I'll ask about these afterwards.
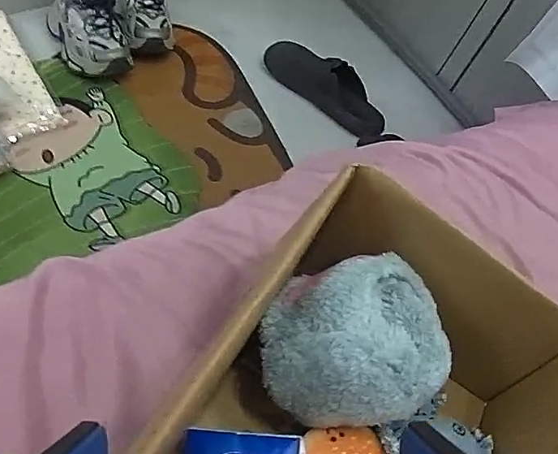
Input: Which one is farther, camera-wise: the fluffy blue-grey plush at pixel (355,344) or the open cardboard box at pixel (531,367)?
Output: The open cardboard box is farther.
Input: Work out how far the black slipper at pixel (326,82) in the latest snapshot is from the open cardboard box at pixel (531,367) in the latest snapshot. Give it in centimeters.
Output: 95.6 cm or so.
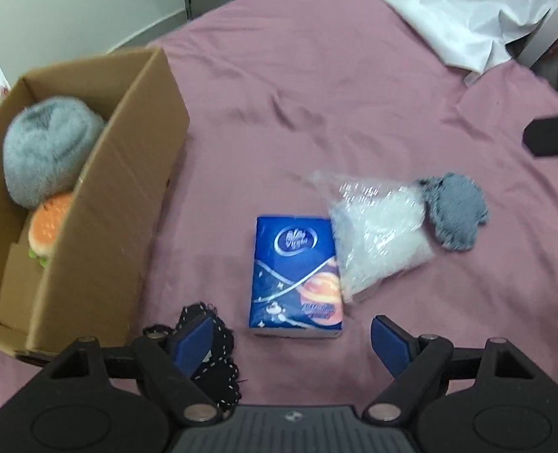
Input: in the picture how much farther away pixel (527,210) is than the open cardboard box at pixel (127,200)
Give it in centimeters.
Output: Just about 4.8 cm.
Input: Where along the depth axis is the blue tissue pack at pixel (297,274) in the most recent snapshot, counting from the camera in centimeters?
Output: Its depth is about 17.3 cm.
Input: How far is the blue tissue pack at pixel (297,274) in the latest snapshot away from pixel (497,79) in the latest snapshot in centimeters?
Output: About 37.6 cm apart.
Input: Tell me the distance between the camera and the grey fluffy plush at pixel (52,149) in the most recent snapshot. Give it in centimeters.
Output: It's 17.1 cm away.
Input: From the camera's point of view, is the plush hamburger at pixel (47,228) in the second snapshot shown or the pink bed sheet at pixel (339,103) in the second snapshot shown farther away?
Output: My answer is the pink bed sheet.
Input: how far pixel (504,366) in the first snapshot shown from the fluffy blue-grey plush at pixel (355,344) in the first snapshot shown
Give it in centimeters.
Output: Looks like 11.7 cm.
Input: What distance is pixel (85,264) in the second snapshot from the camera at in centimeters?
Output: Maybe 12.6 cm.
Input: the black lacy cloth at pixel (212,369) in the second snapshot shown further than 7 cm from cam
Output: yep
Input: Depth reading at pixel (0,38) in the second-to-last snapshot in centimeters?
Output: Roughly 101.2 cm.
